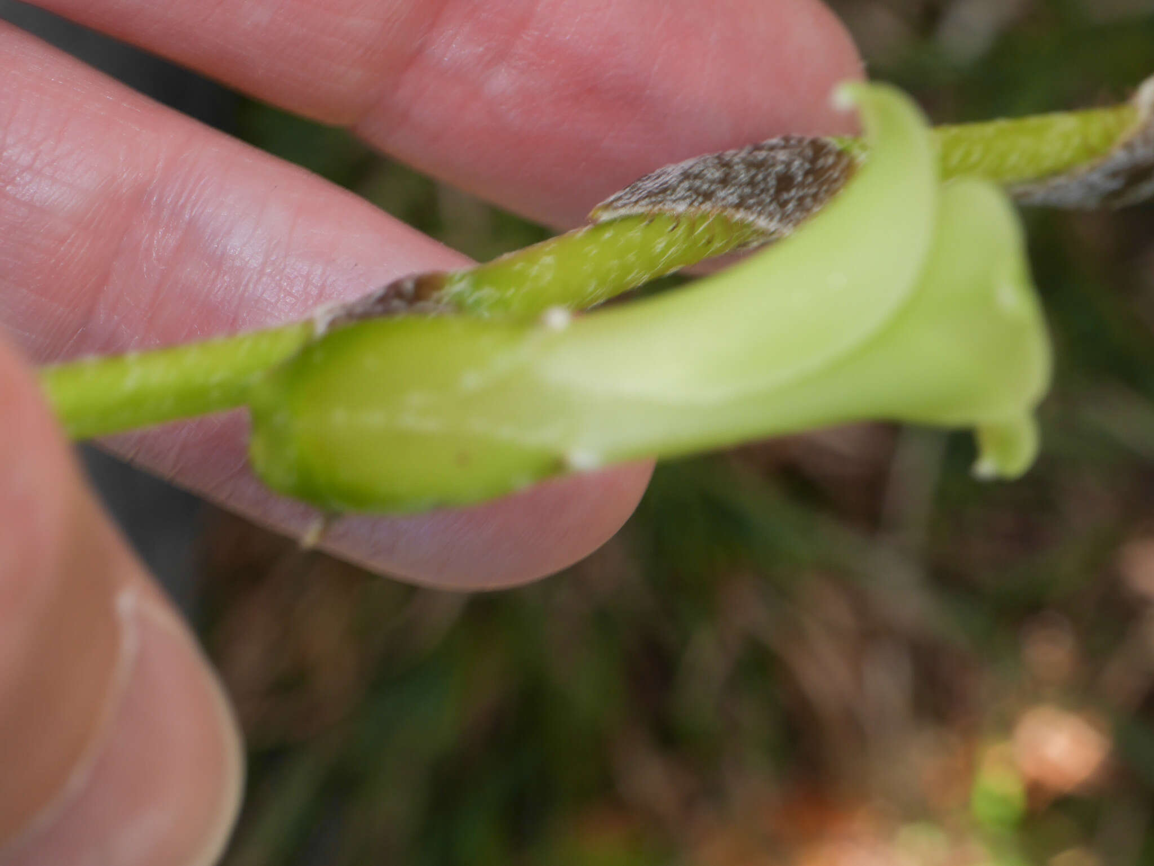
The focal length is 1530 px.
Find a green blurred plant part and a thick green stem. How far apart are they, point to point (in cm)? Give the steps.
Green blurred plant part: pixel (689, 356), depth: about 8.4 cm
Thick green stem: pixel (541, 275), depth: about 9.8 cm
Gap in the image plane: about 1.0 cm
Depth gap = 9.8 - 8.4 = 1.4 cm
Distance = sqrt(gap in the image plane^2 + depth gap^2) = sqrt(1.0^2 + 1.4^2) = 1.7 cm
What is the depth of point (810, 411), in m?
0.08
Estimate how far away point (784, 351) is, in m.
0.08
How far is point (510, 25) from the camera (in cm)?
14.6
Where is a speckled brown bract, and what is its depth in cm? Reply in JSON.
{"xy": [742, 186], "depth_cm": 10.8}
